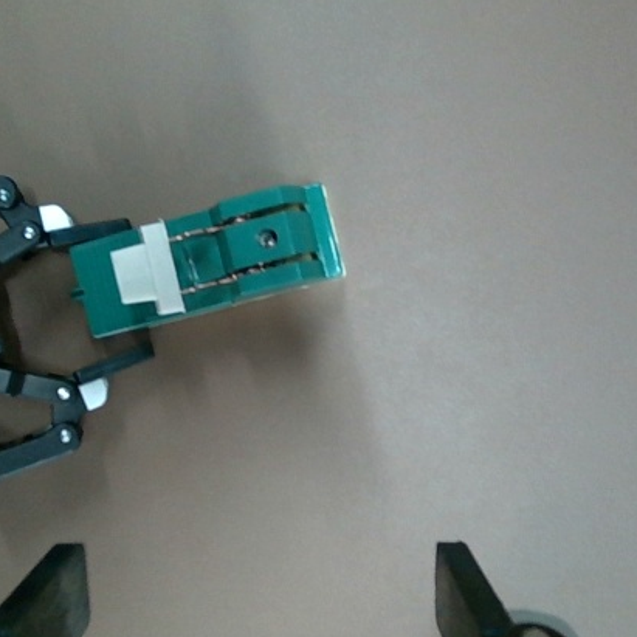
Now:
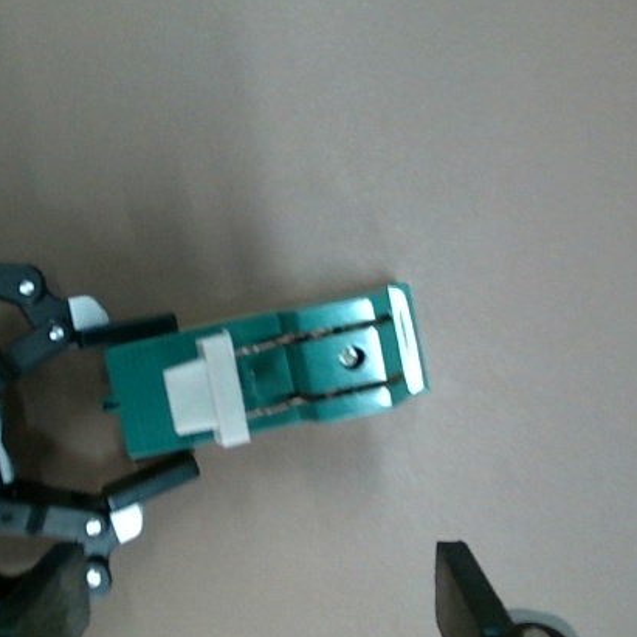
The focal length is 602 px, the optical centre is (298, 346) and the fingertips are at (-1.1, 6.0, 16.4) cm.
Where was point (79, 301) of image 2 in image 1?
[48, 208]
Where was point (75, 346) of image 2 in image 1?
[45, 245]
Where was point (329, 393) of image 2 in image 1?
[248, 268]
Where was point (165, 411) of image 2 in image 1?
[115, 288]
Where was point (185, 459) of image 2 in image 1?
[144, 345]
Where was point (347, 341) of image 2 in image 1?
[262, 224]
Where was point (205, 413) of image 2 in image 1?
[146, 287]
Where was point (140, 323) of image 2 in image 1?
[99, 226]
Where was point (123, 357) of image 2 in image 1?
[85, 252]
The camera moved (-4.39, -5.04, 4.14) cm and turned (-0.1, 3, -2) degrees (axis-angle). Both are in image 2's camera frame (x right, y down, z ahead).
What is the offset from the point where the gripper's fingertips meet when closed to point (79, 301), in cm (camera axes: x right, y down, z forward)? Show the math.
Same point in image 1: (48, 208)
Lens distortion: small
Corrected for the turn = (48, 208) rotated by (0.1, -3, 2) degrees = (15, 194)
Shift in y = 194 − 301 = -107 px
Pixels from centre = 194 − 346 = -152 px
Depth = (focal length × move down − pixels from centre × move ahead) / shift = (602 × (-5.04) − (-152) × 4.14) / (-107) = (-3034.08 − (-629.28)) / (-107) = -2404.8 / (-107) = 22.5 cm
Right of the camera = (x − centre x) × depth / focal length = (79 − 298) × 22.5 / 602 = -8.2 cm
Down from the camera = (y − centre y) × depth / focal length = (301 − 346) × 22.5 / 602 = -1.7 cm
From the fingertips = (right, down, depth) − fingertips = (-8.2, -1.7, 22.5) − (-1.1, 6.0, 16.4) = (-7.1, -7.7, 6.1) cm
Between the fingers? no
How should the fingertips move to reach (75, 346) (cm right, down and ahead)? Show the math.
Same point in image 1: (45, 245)
Lens distortion: small
Corrected for the turn = (45, 245) rotated by (0.1, -3, 2) degrees = (11, 232)
Shift in y = 232 − 346 = -114 px
Pixels from centre = 232 − 346 = -114 px
Depth = (focal length × move down − pixels from centre × move ahead) / shift = (602 × (-5.04) − (-114) × 4.14) / (-114) = (-3034.08 − (-471.96)) / (-114) = -2562.12 / (-114) = 22.5 cm
Right of the camera = (x − centre x) × depth / focal length = (75 − 298) × 22.5 / 602 = -8.3 cm
Down from the camera = (y − centre y) × depth / focal length = (346 − 346) × 22.5 / 602 = 0.0 cm
From the fingertips = (right, down, depth) − fingertips = (-8.3, 0.0, 22.5) − (-1.1, 6.0, 16.4) = (-7.2, -6.0, 6.1) cm
Between the fingers? no
